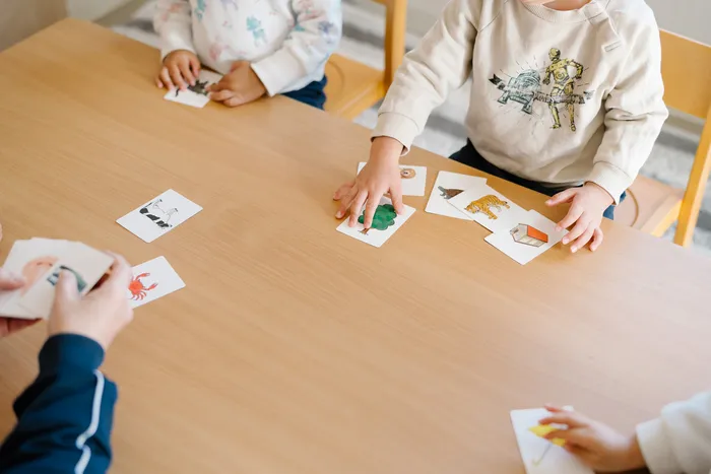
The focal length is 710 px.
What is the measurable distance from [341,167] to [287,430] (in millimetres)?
597

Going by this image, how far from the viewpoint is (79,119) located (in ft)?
4.99

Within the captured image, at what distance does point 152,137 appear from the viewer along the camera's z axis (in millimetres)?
1473

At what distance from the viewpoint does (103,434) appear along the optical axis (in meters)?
0.88

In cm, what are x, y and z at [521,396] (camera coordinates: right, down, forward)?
(24, 23, 102)

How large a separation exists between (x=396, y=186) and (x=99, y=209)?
55 cm

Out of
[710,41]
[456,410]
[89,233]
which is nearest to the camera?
[456,410]

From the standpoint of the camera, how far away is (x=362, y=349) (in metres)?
1.08

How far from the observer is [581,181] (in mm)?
1562

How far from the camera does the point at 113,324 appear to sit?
0.95 metres

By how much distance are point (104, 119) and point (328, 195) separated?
542 mm

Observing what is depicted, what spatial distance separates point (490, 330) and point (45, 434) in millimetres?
639

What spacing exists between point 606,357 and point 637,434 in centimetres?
15

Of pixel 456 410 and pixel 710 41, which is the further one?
pixel 710 41

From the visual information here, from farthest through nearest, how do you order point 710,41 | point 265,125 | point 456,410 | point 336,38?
point 710,41
point 336,38
point 265,125
point 456,410

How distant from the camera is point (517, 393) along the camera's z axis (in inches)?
40.4

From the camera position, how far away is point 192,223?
4.22 feet

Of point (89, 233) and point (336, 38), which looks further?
point (336, 38)

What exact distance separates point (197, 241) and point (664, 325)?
78 centimetres

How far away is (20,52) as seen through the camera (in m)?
1.71

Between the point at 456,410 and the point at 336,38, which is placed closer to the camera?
the point at 456,410

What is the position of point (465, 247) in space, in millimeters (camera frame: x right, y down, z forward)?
(192, 18, 1242)

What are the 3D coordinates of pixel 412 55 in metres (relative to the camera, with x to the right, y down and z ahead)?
(0.12, -0.39, 1.51)
